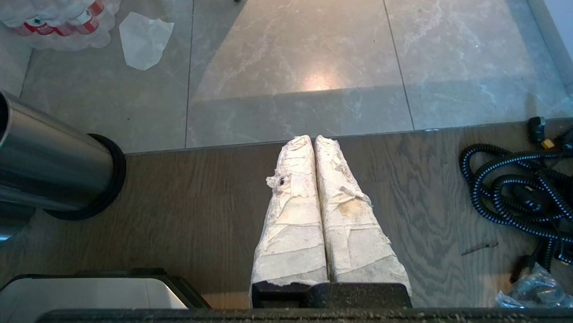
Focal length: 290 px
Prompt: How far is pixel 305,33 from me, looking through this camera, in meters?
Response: Maybe 0.881 meters.

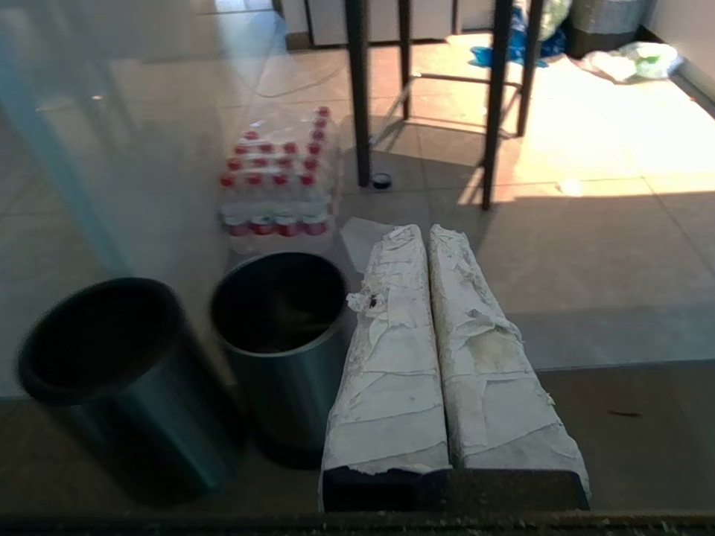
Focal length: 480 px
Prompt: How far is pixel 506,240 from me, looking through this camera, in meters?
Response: Maybe 1.174 meters.

